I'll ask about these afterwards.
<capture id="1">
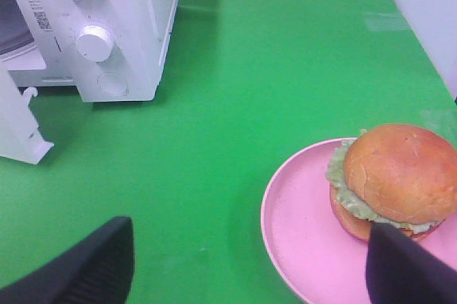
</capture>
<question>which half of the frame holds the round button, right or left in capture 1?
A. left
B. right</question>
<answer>A.</answer>
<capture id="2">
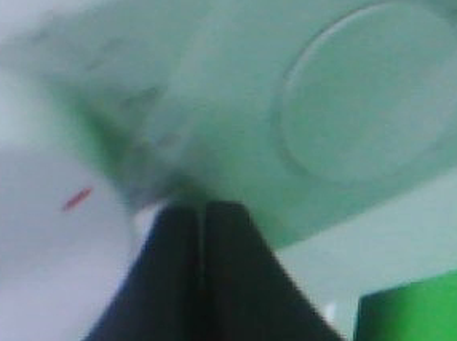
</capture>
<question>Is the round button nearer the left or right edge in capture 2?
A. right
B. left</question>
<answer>A.</answer>
